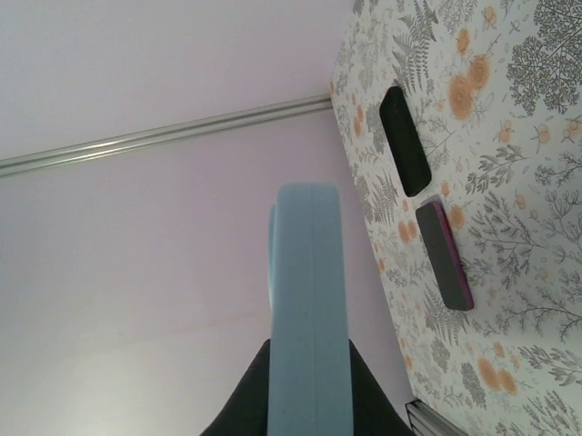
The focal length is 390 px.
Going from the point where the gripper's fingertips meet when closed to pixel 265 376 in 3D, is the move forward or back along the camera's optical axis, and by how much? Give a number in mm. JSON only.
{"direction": "back", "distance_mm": 24}

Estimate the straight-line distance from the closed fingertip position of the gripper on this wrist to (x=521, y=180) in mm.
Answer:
330

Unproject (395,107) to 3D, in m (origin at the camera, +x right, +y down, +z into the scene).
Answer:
(0.149, -0.157, 0.552)

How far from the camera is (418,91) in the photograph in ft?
1.615

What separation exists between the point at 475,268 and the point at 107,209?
0.770 m

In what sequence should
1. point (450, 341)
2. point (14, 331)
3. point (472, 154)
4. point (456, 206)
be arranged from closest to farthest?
point (472, 154) < point (456, 206) < point (450, 341) < point (14, 331)

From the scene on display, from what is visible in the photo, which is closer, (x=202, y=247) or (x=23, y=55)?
(x=23, y=55)

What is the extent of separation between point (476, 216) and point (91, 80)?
0.637m

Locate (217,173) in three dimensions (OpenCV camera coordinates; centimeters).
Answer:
(-16.9, -10.4, 91.7)

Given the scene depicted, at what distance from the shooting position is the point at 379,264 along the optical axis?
825 millimetres

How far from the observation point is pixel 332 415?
2.44 inches

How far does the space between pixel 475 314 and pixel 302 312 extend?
480mm

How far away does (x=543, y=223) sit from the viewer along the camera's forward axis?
330mm

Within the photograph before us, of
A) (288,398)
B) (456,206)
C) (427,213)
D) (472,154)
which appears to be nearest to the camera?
(288,398)

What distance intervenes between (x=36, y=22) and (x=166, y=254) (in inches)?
19.65

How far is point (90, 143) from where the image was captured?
2.915 ft

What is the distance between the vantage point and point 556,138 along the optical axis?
0.968ft

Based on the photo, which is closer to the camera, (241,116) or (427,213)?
(427,213)

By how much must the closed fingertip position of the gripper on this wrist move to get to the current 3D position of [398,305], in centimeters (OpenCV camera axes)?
(21.0, 14.1, 67.6)

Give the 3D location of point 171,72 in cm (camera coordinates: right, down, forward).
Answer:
(-21.2, -25.9, 70.3)

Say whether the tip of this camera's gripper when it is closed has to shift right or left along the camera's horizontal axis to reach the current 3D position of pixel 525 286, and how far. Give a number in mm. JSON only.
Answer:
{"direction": "right", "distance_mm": 225}

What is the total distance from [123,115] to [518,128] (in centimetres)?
73.2

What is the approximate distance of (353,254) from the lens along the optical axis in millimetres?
899

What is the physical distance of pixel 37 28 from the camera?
532mm

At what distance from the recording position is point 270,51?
0.713 m

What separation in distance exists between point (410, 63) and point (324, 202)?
47.8 cm

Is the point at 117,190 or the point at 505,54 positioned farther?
the point at 117,190
